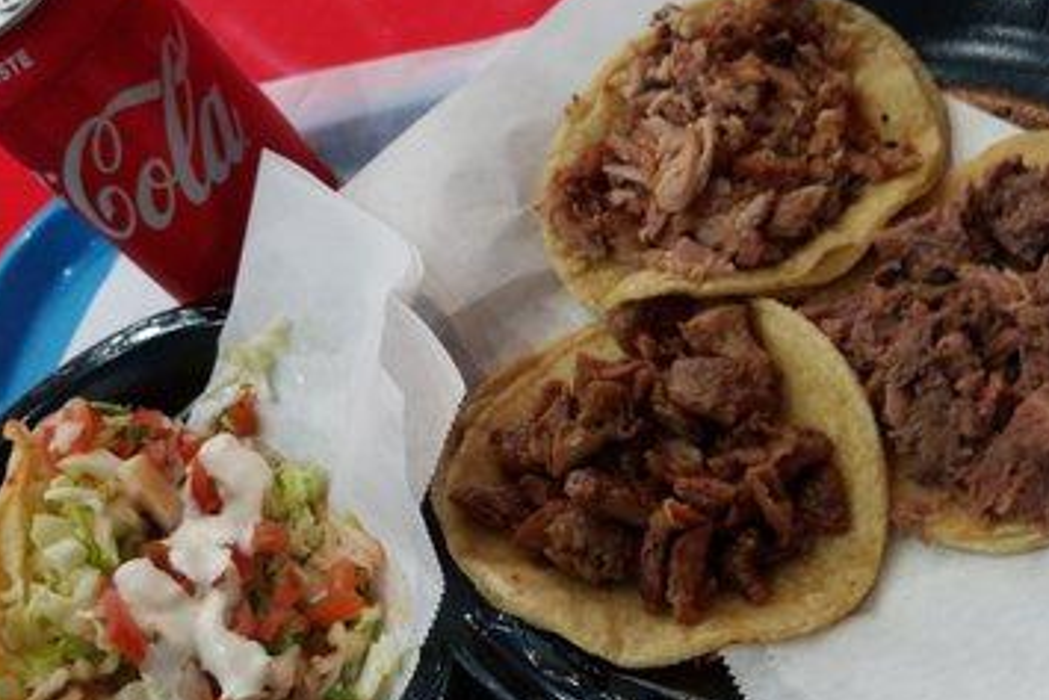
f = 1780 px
**Question:** Let me know the depth of the coca-cola can located at (110, 93). Reply in plain English.
**Answer:** The range from the camera to the coca-cola can located at (110, 93) is 50.9 cm.

**Question:** Guess how far the corn tortilla located at (619, 604) is from the lens. Reply in plain English.
**Answer:** The distance between the camera and the corn tortilla located at (619, 604) comes out to 47.6 cm.

**Question:** At what distance from the camera does the spot at (361, 595) appear? Reply in plain English.
**Answer:** Relative to the camera, the spot at (361, 595) sits at a depth of 51.2 cm.

**Question:** Estimate depth: the spot at (722, 533). Reply in plain English.
**Answer:** The spot at (722, 533) has a depth from the camera of 46.9 cm.

**Question:** If I'm looking through this camera, how far away is the spot at (834, 155)? Reply in plain English.
**Answer:** The estimated depth of the spot at (834, 155) from the camera is 52.9 cm.

**Question:** What depth does the camera see the spot at (757, 166) at? Reply in plain English.
**Answer:** The distance between the lens and the spot at (757, 166) is 53.1 cm.

**Question:** What's the as-the-crow-flies distance from the spot at (757, 166) to the corn tortilla located at (619, 604)? Reply in plain English.
**Answer:** As the crow flies, the spot at (757, 166) to the corn tortilla located at (619, 604) is 14.3 cm.

